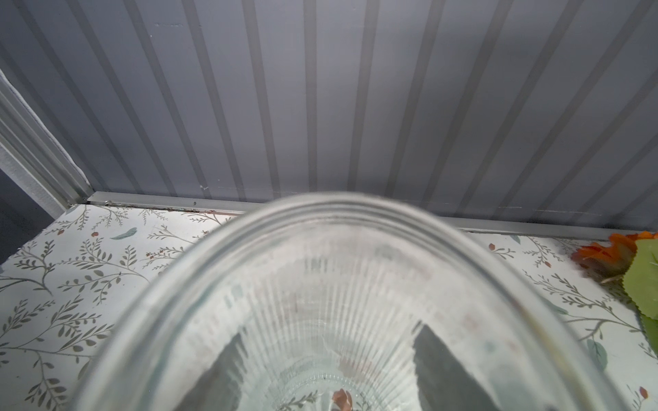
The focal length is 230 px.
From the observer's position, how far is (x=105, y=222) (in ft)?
1.004

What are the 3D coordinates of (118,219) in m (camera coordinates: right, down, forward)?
(-0.284, 0.017, 0.310)

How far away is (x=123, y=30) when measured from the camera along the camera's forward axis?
0.231 metres

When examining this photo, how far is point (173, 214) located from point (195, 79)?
0.169 meters

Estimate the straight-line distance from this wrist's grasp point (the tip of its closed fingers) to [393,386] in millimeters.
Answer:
44

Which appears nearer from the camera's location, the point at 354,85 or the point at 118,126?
the point at 354,85

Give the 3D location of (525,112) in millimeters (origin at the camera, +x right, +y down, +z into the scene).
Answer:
(217, -97, 255)

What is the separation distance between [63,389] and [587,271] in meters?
0.534

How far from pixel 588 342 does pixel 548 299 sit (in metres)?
0.041

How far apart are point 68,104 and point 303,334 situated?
39.7 cm

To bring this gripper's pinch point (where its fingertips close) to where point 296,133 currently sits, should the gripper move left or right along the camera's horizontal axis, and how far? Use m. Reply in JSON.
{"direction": "left", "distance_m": 0.041}

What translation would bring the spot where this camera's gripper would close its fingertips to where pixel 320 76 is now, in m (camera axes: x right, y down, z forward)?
(-0.008, -0.180, 0.152)

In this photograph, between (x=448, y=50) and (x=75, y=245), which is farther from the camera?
(x=75, y=245)

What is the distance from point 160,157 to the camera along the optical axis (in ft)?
1.075

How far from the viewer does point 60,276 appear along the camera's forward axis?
25.1cm

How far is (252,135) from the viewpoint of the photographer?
11.65 inches

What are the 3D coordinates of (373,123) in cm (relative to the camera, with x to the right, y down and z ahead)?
(5.2, -9.2, 27.6)

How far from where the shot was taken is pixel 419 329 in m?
0.104

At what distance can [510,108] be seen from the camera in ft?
0.834

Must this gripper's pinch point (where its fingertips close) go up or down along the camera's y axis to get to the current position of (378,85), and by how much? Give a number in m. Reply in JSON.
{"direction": "up", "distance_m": 0.172}

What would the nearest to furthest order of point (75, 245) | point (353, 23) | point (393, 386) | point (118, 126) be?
point (393, 386), point (353, 23), point (75, 245), point (118, 126)

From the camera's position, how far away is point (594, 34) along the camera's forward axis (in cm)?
20.8

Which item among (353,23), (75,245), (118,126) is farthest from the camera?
(118,126)

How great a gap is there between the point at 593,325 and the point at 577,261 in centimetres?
8.2

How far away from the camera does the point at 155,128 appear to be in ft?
0.982

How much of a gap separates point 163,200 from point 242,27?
0.887 ft

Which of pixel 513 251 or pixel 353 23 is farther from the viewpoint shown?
pixel 513 251
